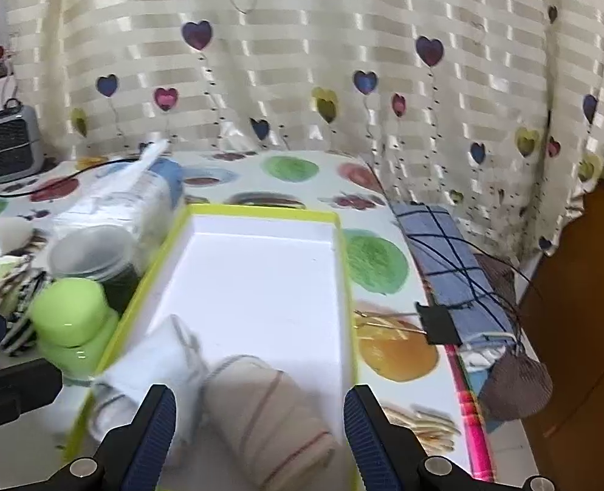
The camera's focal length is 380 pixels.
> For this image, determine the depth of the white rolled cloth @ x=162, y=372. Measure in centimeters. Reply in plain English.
Along the camera's viewing axis, the white rolled cloth @ x=162, y=372 is 17 cm out.
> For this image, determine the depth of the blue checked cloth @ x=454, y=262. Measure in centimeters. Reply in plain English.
Along the camera's viewing axis, the blue checked cloth @ x=454, y=262 is 68 cm out.
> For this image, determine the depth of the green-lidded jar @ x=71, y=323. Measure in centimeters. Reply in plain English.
Along the camera's viewing axis, the green-lidded jar @ x=71, y=323 is 18 cm out.
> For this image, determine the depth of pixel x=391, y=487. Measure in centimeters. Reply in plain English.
Along the camera's viewing axis, pixel x=391, y=487 is 7 cm out.
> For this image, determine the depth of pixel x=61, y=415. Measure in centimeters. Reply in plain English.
Along the camera's viewing axis, pixel x=61, y=415 is 19 cm out.
